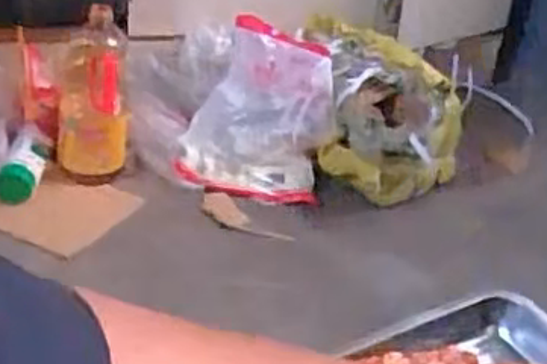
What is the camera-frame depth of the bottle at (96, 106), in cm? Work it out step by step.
Edge pixels: (92, 5), (92, 184)
True span across the view ≈ 27.8 cm
Span in the image = 184 - 5 = 179 px
Focal length ≈ 940 px
Distance from the camera = focal length · true span / span in the image = 940 · 27.8 / 179 = 146.0 cm
